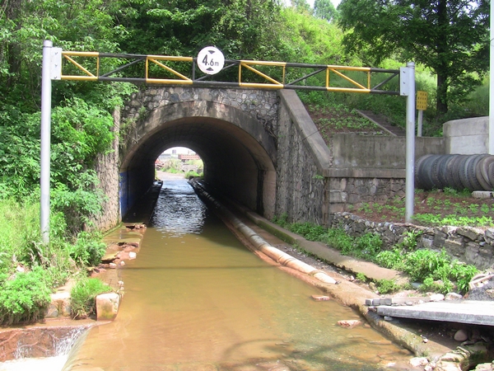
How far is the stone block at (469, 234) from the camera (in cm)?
676.2
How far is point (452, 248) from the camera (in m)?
7.02
